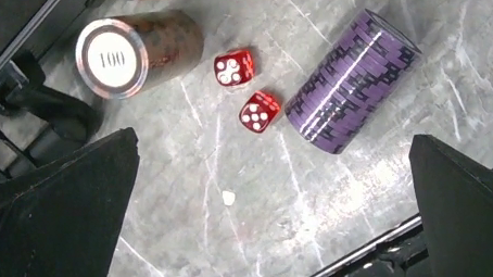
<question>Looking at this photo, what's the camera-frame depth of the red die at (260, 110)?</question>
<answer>10.5 inches.</answer>
